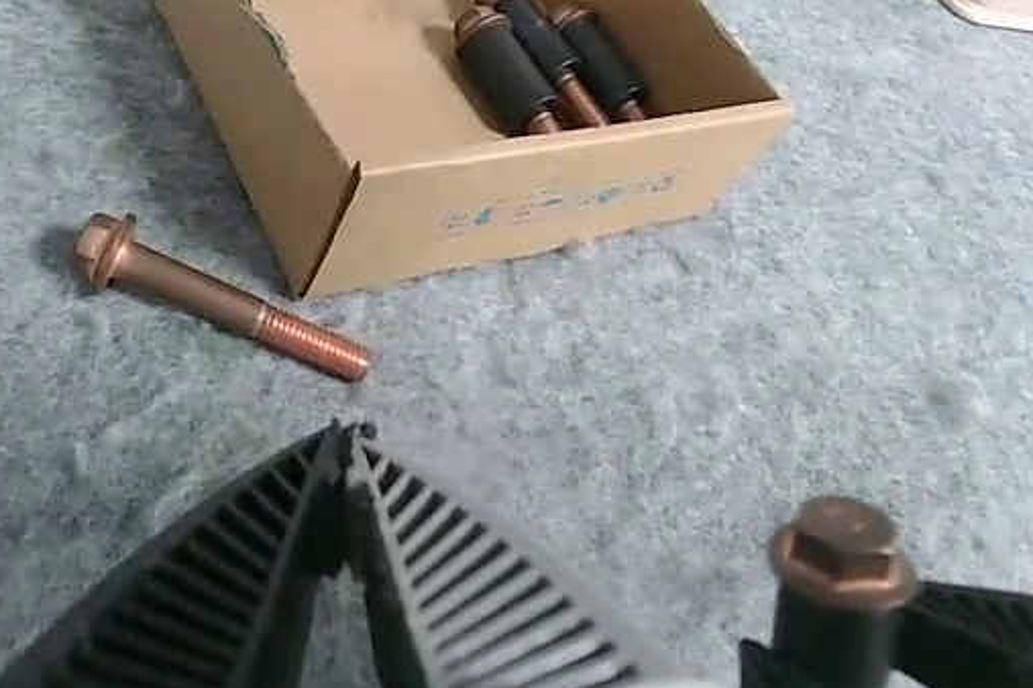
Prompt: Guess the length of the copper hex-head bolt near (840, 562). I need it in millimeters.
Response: 27 millimeters

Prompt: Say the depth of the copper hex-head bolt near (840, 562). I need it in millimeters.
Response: 133 millimeters

